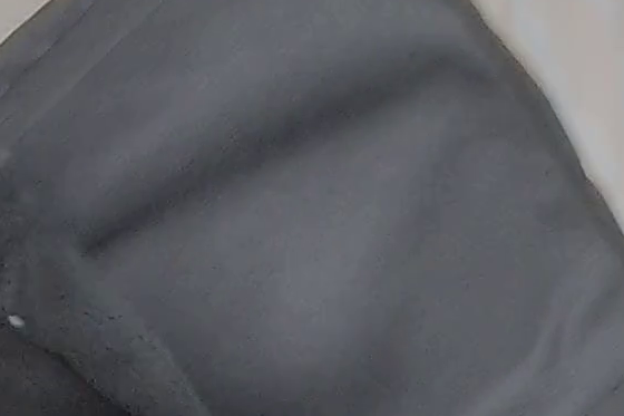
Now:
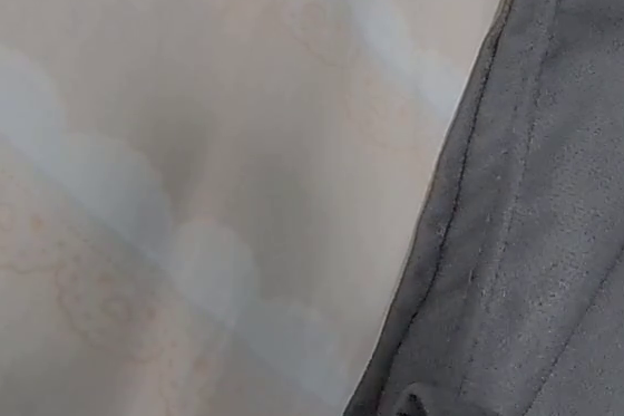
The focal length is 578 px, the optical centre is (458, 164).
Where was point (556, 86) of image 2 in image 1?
out of view
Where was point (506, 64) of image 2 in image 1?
out of view
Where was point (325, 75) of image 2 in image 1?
out of view
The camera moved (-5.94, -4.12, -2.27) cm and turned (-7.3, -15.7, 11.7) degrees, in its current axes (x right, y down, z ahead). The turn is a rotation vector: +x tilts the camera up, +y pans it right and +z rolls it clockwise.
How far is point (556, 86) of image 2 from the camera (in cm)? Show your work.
In image 1: out of view, so can't triangulate
Depth ≈ 17.3 cm
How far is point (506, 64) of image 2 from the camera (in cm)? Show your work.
In image 1: out of view, so can't triangulate
Depth ≈ 16.7 cm
